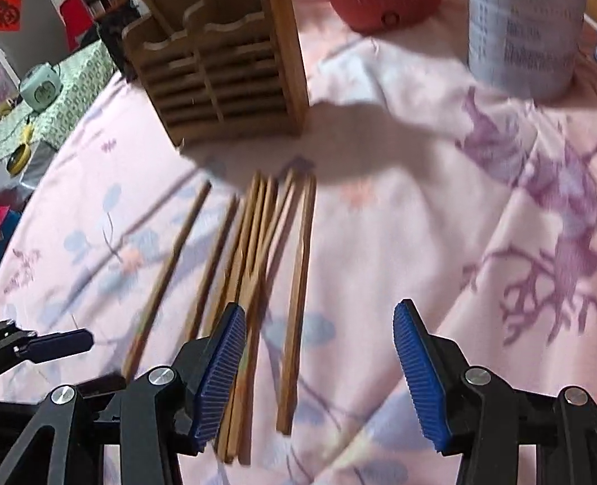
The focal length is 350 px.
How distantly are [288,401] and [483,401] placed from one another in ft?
0.482

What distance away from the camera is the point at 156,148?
366 mm

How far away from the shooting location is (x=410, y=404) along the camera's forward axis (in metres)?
0.172

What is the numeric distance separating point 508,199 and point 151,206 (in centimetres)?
31.1

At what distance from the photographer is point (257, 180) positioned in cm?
28.6

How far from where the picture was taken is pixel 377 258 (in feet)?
0.741

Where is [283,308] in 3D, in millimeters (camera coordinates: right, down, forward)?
(-10, 43, 225)

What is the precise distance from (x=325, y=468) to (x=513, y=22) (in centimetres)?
36.5

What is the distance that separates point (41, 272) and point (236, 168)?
0.255 metres

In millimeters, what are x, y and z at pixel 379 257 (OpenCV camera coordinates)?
(54, 10, 226)

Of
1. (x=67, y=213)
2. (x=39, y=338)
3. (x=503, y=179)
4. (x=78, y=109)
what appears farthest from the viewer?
(x=78, y=109)

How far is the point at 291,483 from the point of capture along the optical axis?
0.162m

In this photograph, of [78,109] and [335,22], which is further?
[78,109]

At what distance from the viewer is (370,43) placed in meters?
0.374

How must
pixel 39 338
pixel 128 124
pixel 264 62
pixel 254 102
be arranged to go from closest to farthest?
pixel 39 338
pixel 264 62
pixel 254 102
pixel 128 124

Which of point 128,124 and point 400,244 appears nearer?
point 400,244

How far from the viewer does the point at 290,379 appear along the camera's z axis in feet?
0.649

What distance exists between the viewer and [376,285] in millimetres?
216

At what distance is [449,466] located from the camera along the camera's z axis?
0.145 meters

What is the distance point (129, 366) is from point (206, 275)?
3.74 inches

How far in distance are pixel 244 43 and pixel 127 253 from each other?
20.8 centimetres

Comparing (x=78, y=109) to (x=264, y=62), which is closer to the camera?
(x=264, y=62)

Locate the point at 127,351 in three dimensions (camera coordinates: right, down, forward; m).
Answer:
(-0.133, 0.085, 0.236)
